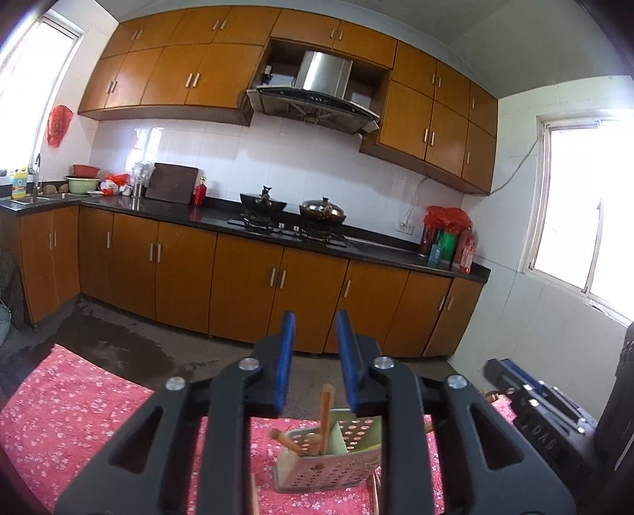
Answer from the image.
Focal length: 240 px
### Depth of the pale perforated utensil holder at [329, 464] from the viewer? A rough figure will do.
The pale perforated utensil holder at [329, 464] sits about 19 cm away.

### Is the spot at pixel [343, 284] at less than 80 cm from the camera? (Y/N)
N.

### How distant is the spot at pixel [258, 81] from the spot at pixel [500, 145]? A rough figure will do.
approx 203 cm

